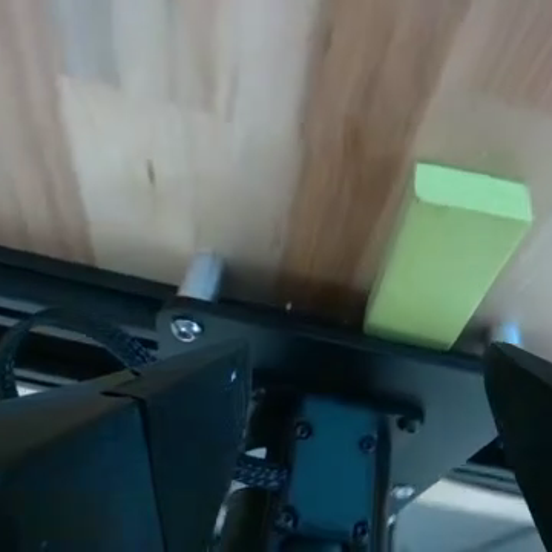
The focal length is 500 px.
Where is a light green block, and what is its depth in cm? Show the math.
Pixel: (463, 223)
Endpoints: (393, 240), (496, 277)
Span in pixels = √((496 − 393)² + (277 − 240)²) = 109 px
True span ≈ 3.1 cm
Distance from the camera = focal length × true span / span in pixels = 500 × 3.1 / 109 = 14.2 cm
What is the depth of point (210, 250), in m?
0.167
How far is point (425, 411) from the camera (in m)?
0.181
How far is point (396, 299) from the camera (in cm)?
15.3
